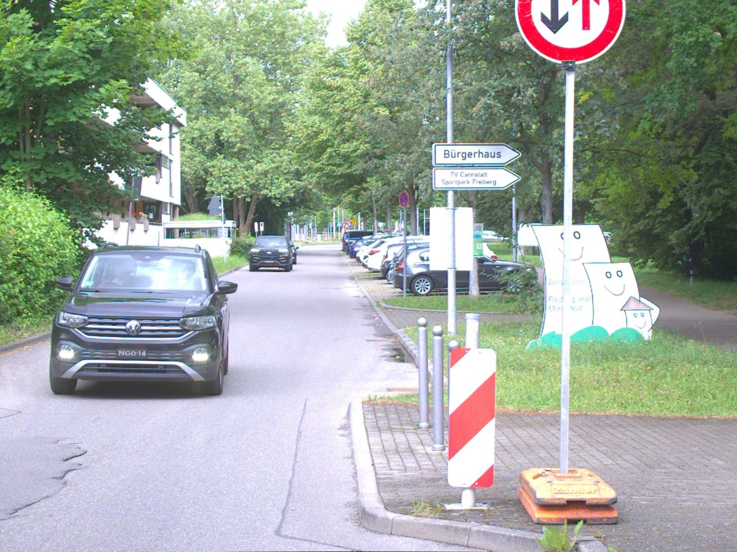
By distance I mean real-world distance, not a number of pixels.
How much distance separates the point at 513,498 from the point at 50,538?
267 centimetres

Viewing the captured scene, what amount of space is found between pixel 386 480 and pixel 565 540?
2.49m

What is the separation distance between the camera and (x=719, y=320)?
33675mm

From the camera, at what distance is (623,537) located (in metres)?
7.96

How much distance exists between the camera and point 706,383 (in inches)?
692

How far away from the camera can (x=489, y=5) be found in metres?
24.2

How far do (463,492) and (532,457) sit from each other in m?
3.07

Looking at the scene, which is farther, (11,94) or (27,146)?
(27,146)

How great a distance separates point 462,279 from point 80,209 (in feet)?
50.2

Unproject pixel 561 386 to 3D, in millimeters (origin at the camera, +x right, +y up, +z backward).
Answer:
(2049, -1167, -16825)

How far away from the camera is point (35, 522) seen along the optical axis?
8.86 metres

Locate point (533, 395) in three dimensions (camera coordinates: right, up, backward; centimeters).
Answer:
(162, -117, -1554)

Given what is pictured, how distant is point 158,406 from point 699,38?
38.4 ft

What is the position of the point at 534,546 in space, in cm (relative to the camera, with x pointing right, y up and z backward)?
(82, -133, -778)

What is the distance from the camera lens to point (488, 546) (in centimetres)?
795

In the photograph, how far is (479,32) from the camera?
2446 cm

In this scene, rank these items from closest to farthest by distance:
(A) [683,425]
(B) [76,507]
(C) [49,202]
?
(B) [76,507]
(A) [683,425]
(C) [49,202]

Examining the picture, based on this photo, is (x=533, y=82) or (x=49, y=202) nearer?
(x=533, y=82)

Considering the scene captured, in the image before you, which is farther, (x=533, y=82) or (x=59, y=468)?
(x=533, y=82)

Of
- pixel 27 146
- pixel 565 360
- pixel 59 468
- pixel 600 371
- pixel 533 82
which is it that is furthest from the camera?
pixel 27 146

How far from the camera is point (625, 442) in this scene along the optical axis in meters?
12.7

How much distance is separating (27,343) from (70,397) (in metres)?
6.77

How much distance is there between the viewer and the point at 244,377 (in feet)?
62.0
